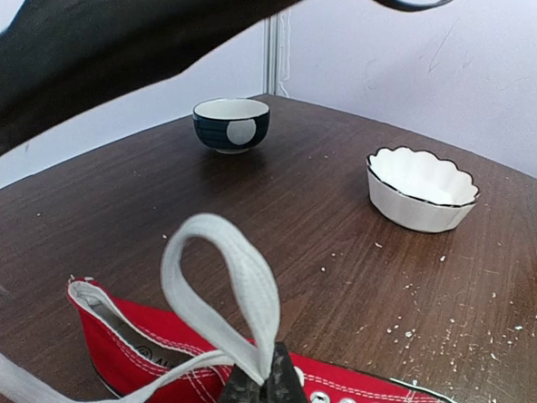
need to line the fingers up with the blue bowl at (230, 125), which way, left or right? Left
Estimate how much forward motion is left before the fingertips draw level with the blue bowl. 33.1 centimeters
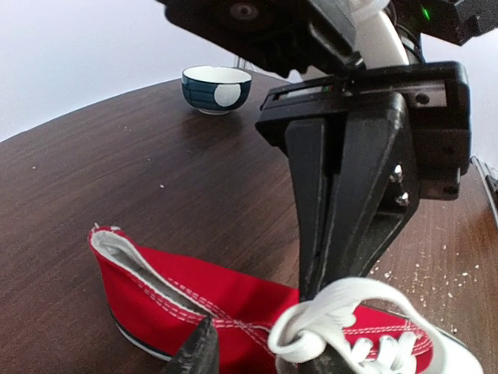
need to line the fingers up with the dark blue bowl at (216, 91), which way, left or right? Left
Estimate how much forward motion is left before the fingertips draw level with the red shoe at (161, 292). 1.4 centimeters
